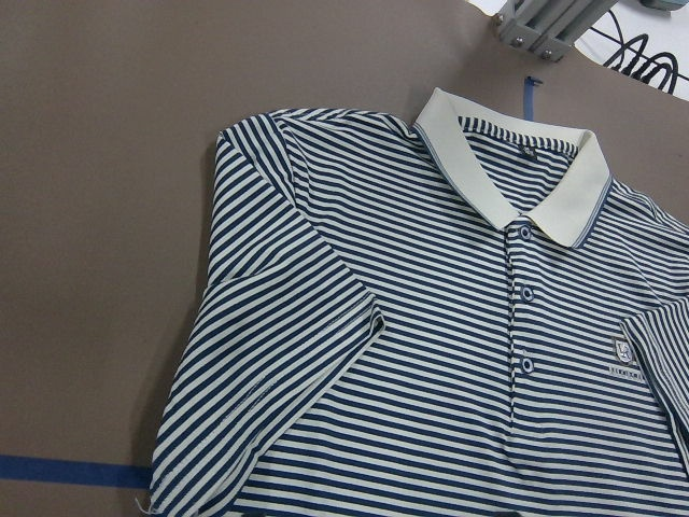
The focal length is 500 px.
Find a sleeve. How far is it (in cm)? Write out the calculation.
Pixel: (285, 318)
Edges: (199, 311), (368, 346)
Size in the image = sqrt((368 - 199)**2 + (346 - 311)**2) = 173 px
True size ~ 10.2 cm
Distance from the camera = focal length * true size / size in the image = 500 * 10.2 / 173 = 29.5 cm
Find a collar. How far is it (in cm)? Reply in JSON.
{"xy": [567, 212], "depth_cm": 39.9}
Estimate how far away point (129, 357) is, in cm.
26.0
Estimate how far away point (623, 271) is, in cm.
41.0
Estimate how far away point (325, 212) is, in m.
0.328
